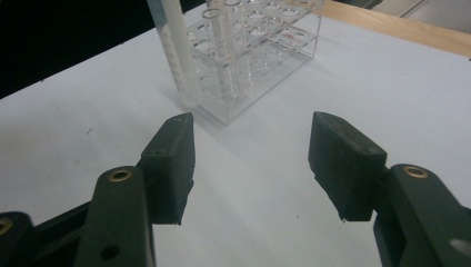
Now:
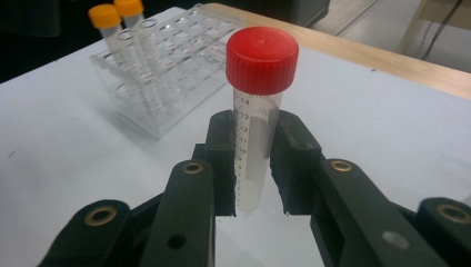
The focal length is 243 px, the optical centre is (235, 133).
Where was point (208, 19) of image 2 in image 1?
[281, 0]
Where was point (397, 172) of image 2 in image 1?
out of view
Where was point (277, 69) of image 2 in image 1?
moved
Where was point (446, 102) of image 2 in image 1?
out of view
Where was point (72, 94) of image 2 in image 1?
[139, 76]
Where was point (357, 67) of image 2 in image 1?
[449, 55]
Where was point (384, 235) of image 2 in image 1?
on the gripper
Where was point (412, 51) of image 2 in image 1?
out of view
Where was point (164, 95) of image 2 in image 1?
[238, 79]
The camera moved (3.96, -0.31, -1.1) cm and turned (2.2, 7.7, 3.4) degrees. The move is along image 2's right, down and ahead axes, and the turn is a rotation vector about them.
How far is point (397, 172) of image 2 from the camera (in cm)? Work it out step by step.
In image 1: out of view, so can't triangulate
Estimated depth ~ 21.9 cm
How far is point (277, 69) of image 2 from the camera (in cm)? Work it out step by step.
In image 1: it moved, so can't triangulate
Estimated depth ~ 5.9 cm
